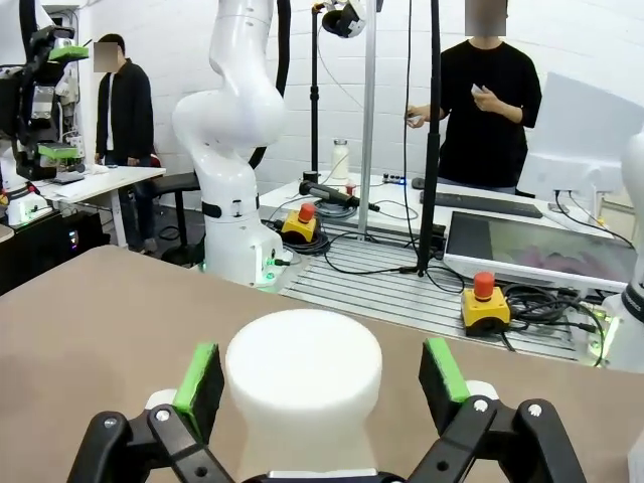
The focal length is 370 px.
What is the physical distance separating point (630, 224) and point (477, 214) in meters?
1.885

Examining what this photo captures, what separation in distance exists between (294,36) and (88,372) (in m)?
2.696

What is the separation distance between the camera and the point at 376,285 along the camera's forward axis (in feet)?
2.528

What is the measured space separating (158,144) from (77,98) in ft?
4.820

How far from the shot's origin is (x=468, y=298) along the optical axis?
612 mm

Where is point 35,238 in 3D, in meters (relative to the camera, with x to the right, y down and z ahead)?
(-1.198, -0.041, 1.208)

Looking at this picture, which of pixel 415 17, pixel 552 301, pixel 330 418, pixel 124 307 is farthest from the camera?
pixel 415 17

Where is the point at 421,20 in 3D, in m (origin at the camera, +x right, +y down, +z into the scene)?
(0.676, -1.515, 2.028)

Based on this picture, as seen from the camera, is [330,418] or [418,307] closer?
[330,418]

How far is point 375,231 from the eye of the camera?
38.95 inches

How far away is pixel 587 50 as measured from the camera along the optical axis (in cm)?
163.6

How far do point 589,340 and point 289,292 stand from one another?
0.598 meters

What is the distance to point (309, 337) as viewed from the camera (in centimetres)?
12.0

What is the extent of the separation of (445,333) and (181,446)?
23.42 inches

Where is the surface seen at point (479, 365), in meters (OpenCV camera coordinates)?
(0.166, 0.121, 0.339)

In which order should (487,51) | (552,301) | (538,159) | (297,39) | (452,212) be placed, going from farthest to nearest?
(297,39) > (487,51) > (452,212) > (538,159) > (552,301)

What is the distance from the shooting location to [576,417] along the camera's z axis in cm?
25.4

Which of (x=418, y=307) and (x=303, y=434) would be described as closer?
(x=303, y=434)

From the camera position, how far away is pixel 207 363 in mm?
127

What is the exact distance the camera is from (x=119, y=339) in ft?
1.220

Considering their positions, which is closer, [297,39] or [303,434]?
[303,434]

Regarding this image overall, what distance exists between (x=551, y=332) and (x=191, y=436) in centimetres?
70.2

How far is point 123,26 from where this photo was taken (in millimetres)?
2943
